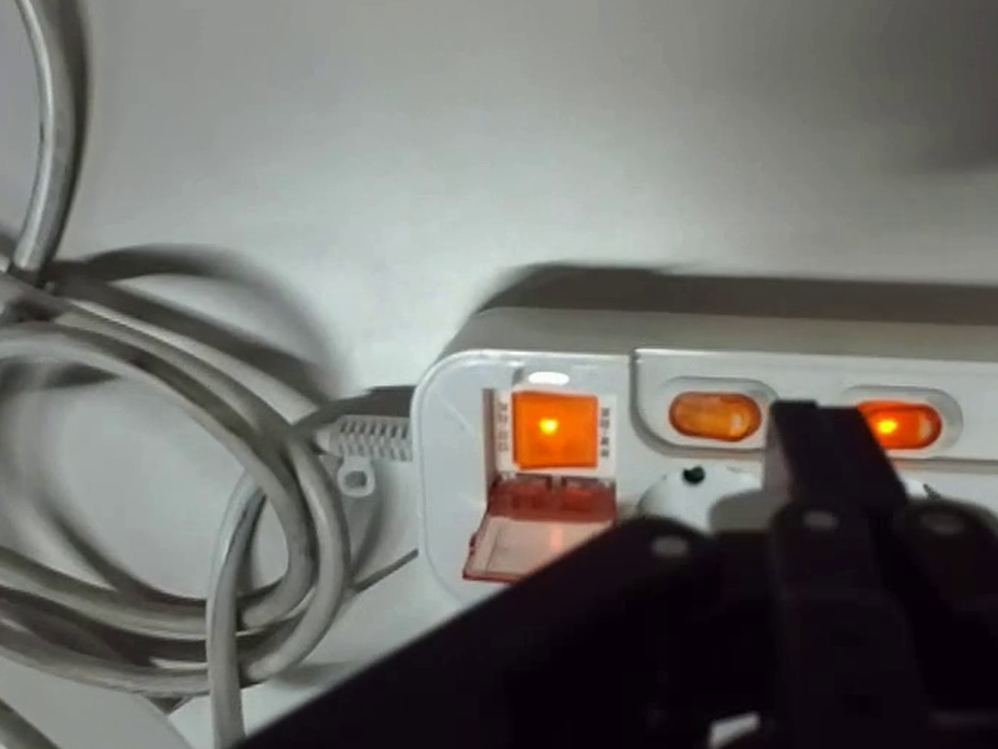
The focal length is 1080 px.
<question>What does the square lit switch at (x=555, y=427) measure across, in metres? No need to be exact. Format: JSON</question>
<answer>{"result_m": 0.02}</answer>
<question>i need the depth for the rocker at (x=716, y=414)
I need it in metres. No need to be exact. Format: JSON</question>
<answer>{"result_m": 0.26}</answer>
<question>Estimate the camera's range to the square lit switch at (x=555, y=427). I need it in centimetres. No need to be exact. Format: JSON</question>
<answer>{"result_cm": 27}</answer>
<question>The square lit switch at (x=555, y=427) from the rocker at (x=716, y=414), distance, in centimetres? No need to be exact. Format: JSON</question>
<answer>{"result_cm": 4}</answer>
